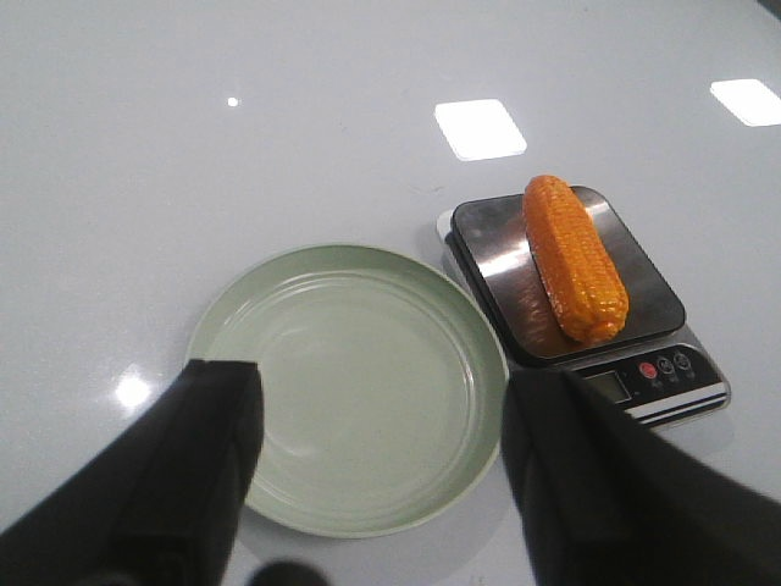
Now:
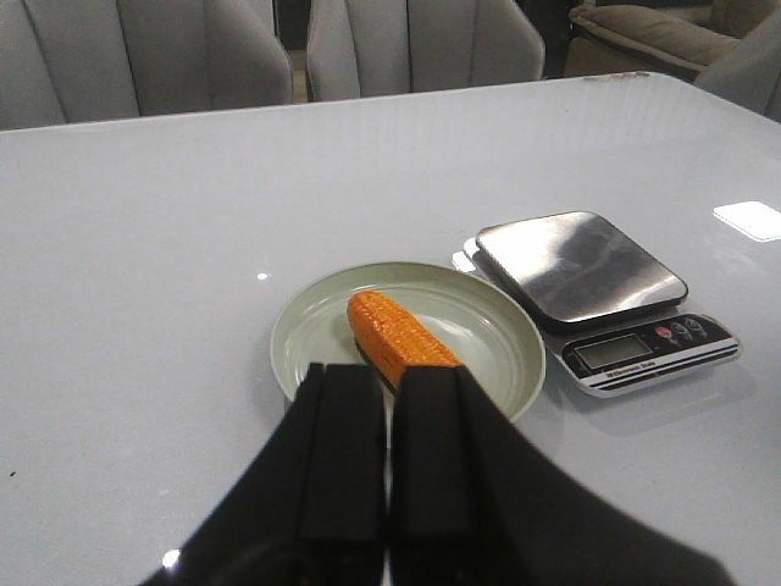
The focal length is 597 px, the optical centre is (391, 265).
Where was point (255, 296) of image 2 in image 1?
[180, 266]
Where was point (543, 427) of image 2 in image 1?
[495, 481]
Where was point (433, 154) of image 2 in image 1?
[419, 65]
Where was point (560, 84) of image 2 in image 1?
out of view
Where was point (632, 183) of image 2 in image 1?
[644, 133]
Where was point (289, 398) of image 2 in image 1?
hidden
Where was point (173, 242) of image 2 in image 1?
[86, 173]
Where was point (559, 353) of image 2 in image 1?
hidden
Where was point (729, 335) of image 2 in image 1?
[719, 378]
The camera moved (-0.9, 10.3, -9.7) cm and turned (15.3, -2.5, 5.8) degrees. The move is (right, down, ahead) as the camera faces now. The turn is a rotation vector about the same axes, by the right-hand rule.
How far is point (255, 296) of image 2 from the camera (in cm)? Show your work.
Match in image 1: (180, 266)
Lens distortion: small
With the camera's turn undone = (180, 266) rotated by (-15.3, 2.5, -5.8) degrees = (210, 449)
Parallax in y = 449 − 296 = 153 px
Pixels from centre = 449 − 265 = 184 px
Depth = (focal length × move down − pixels from centre × move ahead) ÷ parallax = (597 × 10.3 − 184 × (-9.7)) ÷ 153 = (6149.1 − (-1784.8)) ÷ 153 = 7933.9 ÷ 153 = 51.9 cm
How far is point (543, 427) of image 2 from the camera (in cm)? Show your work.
Match in image 1: (495, 481)
Lens distortion: small
With the camera's turn undone = (495, 481) rotated by (-15.3, 2.5, -5.8) degrees = (573, 673)
Parallax in y = 673 − 427 = 246 px
Pixels from centre = 673 − 265 = 408 px
Depth = (focal length × move down − pixels from centre × move ahead) ÷ parallax = (597 × 10.3 − 408 × (-9.7)) ÷ 246 = (6149.1 − (-3957.6)) ÷ 246 = 10106.7 ÷ 246 = 41.1 cm
